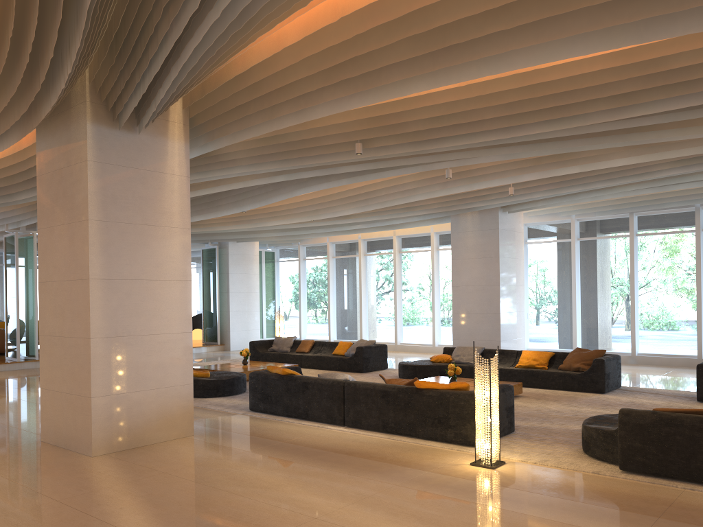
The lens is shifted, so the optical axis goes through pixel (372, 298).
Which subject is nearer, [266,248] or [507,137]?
[507,137]

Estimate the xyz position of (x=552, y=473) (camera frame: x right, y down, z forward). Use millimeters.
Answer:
(1640, 1599, 5554)

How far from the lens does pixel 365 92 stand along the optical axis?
5.92 meters

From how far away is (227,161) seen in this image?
352 inches

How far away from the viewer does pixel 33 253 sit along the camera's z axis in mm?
15322

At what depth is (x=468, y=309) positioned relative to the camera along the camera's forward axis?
14.1 metres

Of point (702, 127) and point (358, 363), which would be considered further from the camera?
point (358, 363)

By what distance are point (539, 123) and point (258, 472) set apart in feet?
16.1

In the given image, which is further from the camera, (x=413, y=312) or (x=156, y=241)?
(x=413, y=312)

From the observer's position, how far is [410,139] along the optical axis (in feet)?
25.1

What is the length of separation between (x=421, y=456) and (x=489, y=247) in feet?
27.1

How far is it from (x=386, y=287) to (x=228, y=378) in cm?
930

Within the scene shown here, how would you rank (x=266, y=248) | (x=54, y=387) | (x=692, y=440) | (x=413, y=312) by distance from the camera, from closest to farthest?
(x=692, y=440), (x=54, y=387), (x=413, y=312), (x=266, y=248)

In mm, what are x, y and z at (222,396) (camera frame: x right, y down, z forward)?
(-2515, 1644, 10175)

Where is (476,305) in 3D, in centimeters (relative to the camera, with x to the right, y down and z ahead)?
(237, 16, 1392)

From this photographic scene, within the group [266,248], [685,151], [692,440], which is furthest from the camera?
[266,248]

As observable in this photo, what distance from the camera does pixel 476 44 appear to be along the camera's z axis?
16.4 feet

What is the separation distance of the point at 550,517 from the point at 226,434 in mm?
4241

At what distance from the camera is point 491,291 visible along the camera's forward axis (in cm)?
1368

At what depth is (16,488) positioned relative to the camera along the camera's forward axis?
5.35m

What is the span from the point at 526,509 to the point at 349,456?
2.15 metres

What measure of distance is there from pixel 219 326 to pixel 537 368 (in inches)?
464

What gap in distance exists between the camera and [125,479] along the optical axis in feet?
18.3
